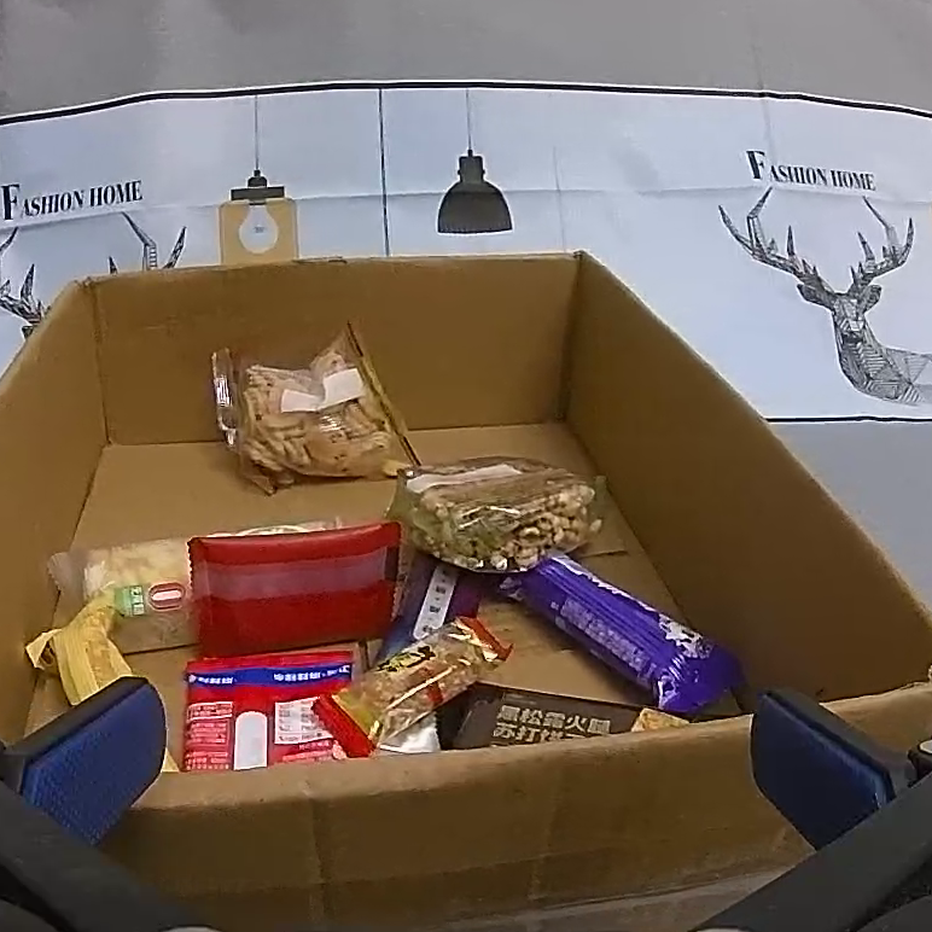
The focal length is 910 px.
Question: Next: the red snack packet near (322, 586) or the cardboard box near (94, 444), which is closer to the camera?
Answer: red snack packet

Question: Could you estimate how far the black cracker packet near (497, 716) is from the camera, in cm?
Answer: 30

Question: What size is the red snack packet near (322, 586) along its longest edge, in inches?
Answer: 3

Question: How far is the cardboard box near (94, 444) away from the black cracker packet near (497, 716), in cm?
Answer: 28

